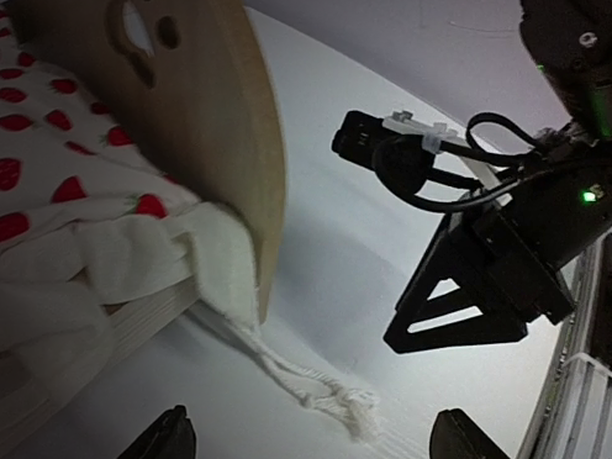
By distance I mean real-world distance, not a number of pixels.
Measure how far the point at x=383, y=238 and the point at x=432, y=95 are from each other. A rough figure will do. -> 31 centimetres
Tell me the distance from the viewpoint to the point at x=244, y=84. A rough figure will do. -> 13 centimetres
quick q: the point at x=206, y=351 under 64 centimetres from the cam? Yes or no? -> yes
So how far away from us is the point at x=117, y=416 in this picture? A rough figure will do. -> 23 centimetres
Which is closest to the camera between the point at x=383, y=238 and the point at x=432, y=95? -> the point at x=383, y=238
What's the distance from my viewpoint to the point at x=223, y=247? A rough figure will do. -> 17 centimetres
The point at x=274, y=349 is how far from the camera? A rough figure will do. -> 29 centimetres
